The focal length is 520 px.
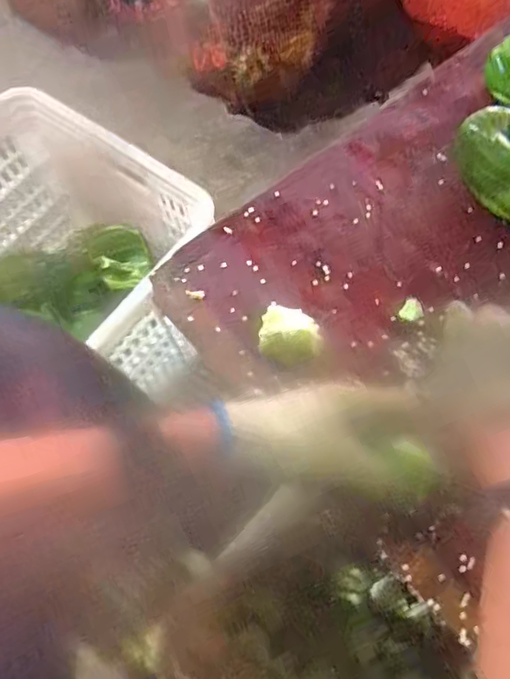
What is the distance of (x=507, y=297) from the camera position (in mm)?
463

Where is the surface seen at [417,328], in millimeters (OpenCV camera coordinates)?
(145, -10, 453)

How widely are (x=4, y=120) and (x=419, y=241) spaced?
22.79 inches

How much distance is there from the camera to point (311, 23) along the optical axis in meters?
0.918

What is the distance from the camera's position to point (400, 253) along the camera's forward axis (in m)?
0.488

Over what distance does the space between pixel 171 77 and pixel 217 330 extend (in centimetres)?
79.5

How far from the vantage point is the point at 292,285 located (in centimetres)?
47.8

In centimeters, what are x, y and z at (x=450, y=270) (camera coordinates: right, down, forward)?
(18.3, -6.4, 47.5)

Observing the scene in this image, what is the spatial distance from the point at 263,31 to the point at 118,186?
38.9 cm

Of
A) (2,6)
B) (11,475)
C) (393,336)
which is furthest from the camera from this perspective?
(2,6)

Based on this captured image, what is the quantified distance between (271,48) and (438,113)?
1.674 feet

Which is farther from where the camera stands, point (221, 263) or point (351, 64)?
point (351, 64)

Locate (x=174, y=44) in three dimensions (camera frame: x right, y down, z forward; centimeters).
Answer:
(-15.4, -57.0, 102.1)

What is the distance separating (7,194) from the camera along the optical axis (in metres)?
0.777

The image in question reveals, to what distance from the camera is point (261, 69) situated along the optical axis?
3.187 feet

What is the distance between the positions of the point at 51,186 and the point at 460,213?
623mm

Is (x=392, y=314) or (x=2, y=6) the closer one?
(x=392, y=314)

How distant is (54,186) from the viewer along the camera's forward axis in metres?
0.827

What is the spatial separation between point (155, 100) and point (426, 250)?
0.820 m

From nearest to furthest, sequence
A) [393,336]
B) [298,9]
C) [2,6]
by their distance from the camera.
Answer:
[393,336], [298,9], [2,6]

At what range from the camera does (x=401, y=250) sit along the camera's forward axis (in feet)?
1.604

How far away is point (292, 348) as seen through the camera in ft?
1.418

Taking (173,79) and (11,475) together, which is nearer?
(11,475)
